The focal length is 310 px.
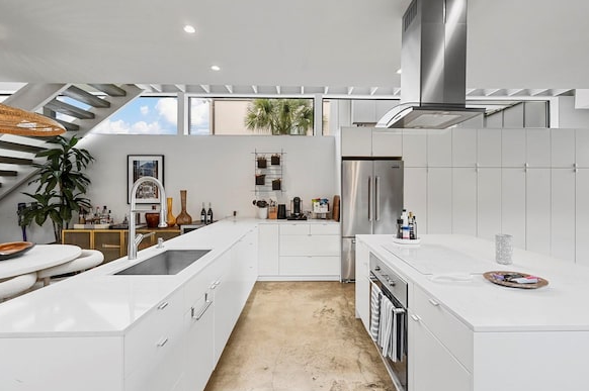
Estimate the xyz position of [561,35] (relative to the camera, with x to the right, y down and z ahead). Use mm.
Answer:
(2154, -1291, 2461)

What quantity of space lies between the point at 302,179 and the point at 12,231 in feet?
15.5

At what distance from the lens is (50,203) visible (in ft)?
17.2

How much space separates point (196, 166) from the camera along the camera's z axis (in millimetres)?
5298

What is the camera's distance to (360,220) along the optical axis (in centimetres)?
444

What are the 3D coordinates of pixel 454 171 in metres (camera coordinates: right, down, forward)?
(2.39, -0.36, 4.61)

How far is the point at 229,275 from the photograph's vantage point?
264cm

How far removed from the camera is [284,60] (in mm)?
3043

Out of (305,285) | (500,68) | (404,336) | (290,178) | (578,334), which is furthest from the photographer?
(290,178)

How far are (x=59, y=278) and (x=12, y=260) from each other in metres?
0.79

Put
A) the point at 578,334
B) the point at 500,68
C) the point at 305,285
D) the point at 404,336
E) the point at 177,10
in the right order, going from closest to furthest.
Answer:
1. the point at 578,334
2. the point at 404,336
3. the point at 177,10
4. the point at 500,68
5. the point at 305,285

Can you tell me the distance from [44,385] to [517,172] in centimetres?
557

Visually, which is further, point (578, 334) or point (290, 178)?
point (290, 178)

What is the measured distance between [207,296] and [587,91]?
21.8 ft

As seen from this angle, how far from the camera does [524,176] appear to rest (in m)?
4.63

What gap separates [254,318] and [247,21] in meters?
2.76

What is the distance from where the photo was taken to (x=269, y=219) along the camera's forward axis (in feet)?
16.2

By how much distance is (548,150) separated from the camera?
4621 mm

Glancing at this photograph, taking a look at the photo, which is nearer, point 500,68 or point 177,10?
point 177,10

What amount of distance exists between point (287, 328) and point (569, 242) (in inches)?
179

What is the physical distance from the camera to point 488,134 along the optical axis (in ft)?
15.1

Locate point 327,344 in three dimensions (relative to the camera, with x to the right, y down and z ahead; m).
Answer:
(0.29, 1.30, 2.76)

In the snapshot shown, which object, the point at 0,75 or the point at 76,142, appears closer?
the point at 0,75
